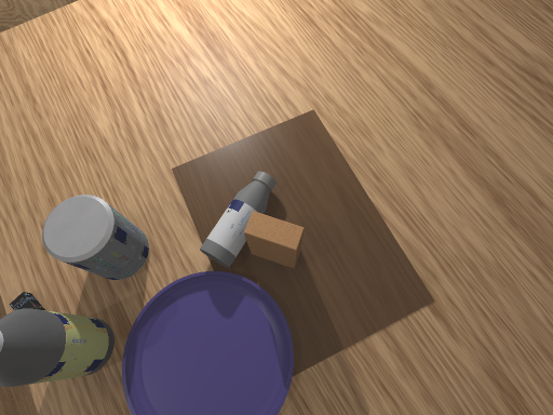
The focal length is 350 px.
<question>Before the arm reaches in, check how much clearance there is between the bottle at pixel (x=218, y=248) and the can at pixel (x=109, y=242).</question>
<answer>approximately 2.8 in</answer>
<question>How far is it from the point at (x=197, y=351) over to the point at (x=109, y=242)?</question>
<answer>approximately 6.4 in</answer>
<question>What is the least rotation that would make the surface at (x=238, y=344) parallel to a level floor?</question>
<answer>approximately 0 deg</answer>
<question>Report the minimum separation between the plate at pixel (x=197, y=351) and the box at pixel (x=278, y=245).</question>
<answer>approximately 1.3 in</answer>
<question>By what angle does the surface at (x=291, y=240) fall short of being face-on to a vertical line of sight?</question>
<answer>approximately 1 deg</answer>
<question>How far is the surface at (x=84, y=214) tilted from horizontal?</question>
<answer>approximately 0 deg</answer>
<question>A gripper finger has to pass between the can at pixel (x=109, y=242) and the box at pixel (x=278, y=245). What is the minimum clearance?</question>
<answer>approximately 5.3 in</answer>
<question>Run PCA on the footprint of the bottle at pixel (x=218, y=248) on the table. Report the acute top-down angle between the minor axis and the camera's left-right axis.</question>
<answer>approximately 33 deg</answer>
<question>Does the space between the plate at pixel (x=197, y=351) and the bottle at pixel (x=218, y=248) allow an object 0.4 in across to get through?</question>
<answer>no</answer>
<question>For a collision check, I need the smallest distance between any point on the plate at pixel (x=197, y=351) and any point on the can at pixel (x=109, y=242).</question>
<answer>approximately 1.7 in</answer>
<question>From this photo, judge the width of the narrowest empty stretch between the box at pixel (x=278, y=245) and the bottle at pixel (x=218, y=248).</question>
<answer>approximately 0.2 in</answer>
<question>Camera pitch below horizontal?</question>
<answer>approximately 68 deg</answer>
